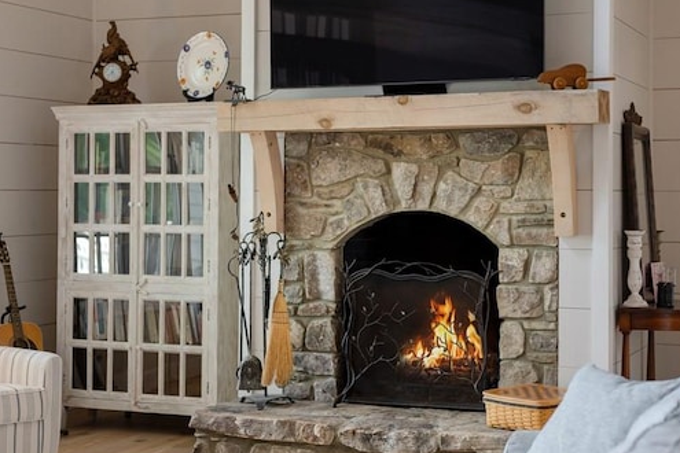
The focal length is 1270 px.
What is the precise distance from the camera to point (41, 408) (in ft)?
17.2

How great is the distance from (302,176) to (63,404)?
1.85m

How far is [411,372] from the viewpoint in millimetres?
5725

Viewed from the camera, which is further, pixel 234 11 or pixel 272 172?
pixel 234 11

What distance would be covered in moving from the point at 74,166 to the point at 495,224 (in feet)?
7.52

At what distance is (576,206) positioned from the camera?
5.31 metres

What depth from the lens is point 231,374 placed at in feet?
20.7

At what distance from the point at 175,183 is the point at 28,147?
948 millimetres

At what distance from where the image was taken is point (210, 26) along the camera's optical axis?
6.89 meters

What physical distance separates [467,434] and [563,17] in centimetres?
181

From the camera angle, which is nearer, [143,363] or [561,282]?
[561,282]

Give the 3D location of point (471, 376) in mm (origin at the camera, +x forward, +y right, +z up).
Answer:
(5586, 580, -661)

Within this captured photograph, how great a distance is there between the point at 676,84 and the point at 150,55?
2840mm

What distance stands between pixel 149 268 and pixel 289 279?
0.87m

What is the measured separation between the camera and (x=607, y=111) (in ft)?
17.1

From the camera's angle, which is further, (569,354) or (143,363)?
(143,363)

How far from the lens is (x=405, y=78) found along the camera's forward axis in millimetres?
5490

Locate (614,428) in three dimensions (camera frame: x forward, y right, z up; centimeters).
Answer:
(270, 58, -43)

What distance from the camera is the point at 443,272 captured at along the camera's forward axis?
5.68 m

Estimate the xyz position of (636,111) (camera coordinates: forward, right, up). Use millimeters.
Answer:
(5779, 1349, 521)

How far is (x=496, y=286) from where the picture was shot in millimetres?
5596
